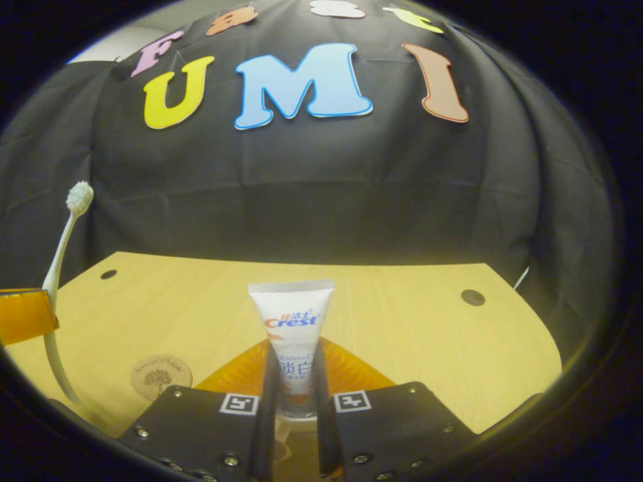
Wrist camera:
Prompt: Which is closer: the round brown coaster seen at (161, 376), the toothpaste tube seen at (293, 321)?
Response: The toothpaste tube.

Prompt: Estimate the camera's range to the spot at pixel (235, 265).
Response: 435 mm.

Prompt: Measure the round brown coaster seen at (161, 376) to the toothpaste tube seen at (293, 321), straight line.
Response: 207 mm.

